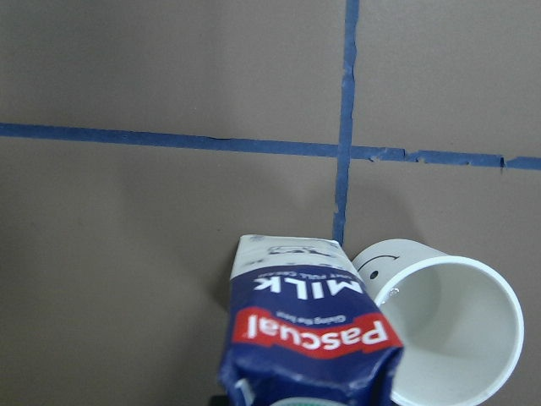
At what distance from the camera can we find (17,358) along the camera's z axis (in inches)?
11.92

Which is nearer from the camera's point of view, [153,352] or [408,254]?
[408,254]

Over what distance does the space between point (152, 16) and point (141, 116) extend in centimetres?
7.3

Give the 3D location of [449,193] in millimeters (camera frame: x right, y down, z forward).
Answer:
(140, -9, 308)

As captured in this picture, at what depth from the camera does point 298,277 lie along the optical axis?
198 mm

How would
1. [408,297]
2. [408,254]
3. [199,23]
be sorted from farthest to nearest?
1. [408,297]
2. [199,23]
3. [408,254]

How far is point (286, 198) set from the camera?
0.993ft

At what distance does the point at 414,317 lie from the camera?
31.5cm

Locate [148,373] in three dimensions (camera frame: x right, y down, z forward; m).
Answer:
(-0.096, 0.132, 0.309)

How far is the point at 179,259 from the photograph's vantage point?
302 mm

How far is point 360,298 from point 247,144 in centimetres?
15.8

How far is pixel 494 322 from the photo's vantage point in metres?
0.24

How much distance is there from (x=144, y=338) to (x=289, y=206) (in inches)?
6.02

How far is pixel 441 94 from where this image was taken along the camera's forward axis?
30.2 cm

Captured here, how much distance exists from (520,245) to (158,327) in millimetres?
295

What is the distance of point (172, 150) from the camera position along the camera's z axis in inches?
11.63

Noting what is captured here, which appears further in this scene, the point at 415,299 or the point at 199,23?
the point at 415,299

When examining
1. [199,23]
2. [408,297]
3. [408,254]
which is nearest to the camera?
[408,254]

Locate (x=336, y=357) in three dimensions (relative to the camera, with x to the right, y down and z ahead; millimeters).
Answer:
(25, 58, 149)

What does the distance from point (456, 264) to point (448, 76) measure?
0.15 meters

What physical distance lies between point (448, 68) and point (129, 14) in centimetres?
24.1

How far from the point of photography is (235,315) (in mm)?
170
